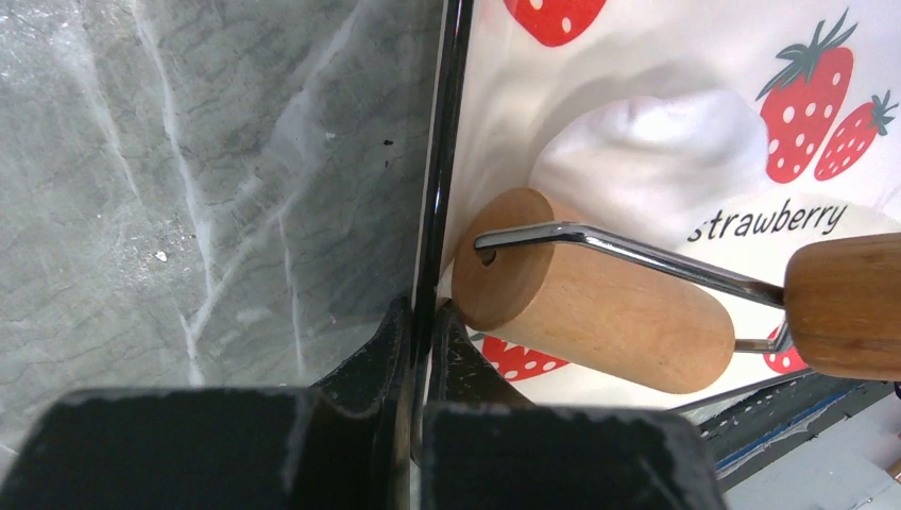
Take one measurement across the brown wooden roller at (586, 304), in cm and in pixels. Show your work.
True span ~ 9.6 cm
Edges: (463, 237), (719, 377)
Apparent span = sqrt((719 - 463)**2 + (377 - 237)**2) = 292 px
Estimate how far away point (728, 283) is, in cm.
11.1
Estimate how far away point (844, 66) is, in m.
0.172
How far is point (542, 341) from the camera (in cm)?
12.8
